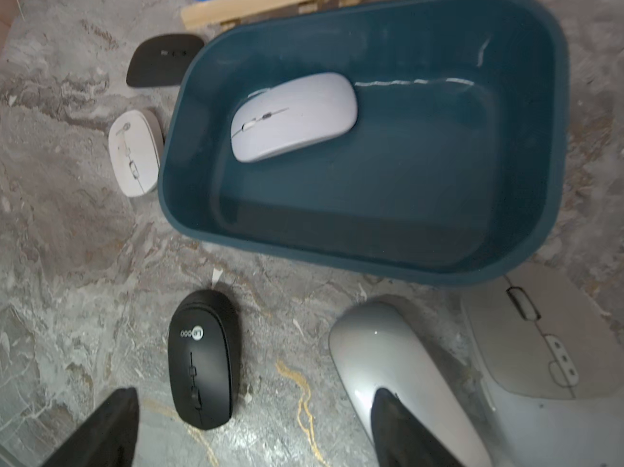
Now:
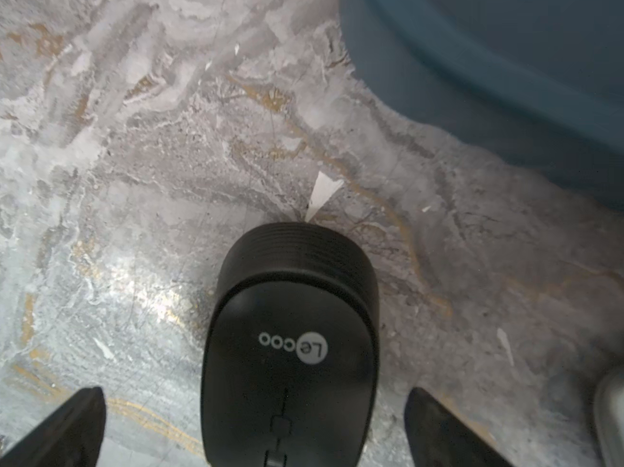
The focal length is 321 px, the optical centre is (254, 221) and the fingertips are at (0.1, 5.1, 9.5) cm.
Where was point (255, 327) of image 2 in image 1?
[179, 330]
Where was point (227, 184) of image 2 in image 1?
[181, 282]
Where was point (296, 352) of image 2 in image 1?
[192, 336]
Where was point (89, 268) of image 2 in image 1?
[132, 334]
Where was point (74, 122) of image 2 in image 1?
[127, 272]
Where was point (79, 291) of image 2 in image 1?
[129, 346]
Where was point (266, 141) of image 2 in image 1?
[193, 261]
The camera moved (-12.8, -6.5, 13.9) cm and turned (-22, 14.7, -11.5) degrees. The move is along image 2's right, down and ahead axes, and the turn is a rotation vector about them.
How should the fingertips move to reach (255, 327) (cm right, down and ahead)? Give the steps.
In image 1: (179, 330)
Lens distortion: small
Corrected for the turn = (179, 330) rotated by (22, -14.7, 11.5) degrees = (80, 181)
Disparity in x = 80 - 255 = -175 px
Pixels from centre = 80 - 254 = -174 px
Depth = (focal length · move right - pixels from centre · move ahead) / disparity = (321 · (-12.8) - (-174) · 13.9) / (-175) = (-4108.8 - (-2418.6)) / (-175) = -1690.2 / (-175) = 9.7 cm
Right of the camera ≈ 0.0 cm
Down from the camera ≈ 3.0 cm
From the fingertips = (right, down, depth) - fingertips = (0.0, 3.0, 9.7) - (0.1, 5.1, 9.5) = (-0.1, -2.1, 0.2) cm
Would the fingertips close on that exact spot? no
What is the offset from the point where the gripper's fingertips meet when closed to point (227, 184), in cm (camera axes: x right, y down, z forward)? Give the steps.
In image 1: (181, 282)
Lens distortion: small
Corrected for the turn = (181, 282) rotated by (22, -14.7, 11.5) degrees = (86, 130)
Disparity in x = 86 - 227 = -141 px
Pixels from centre = 86 - 254 = -168 px
Depth = (focal length · move right - pixels from centre · move ahead) / disparity = (321 · (-12.8) - (-168) · 13.9) / (-141) = (-4108.8 - (-2335.2)) / (-141) = -1773.6 / (-141) = 12.6 cm
Right of the camera = (x - centre x) · depth / focal length = (227 - 254) · 12.6 / 321 = -1.1 cm
Down from the camera = (y - centre y) · depth / focal length = (184 - 221) · 12.6 / 321 = -1.5 cm
From the fingertips = (right, down, depth) - fingertips = (-1.1, -1.5, 12.6) - (0.1, 5.1, 9.5) = (-1.2, -6.6, 3.1) cm
Would the fingertips close on that exact spot? no
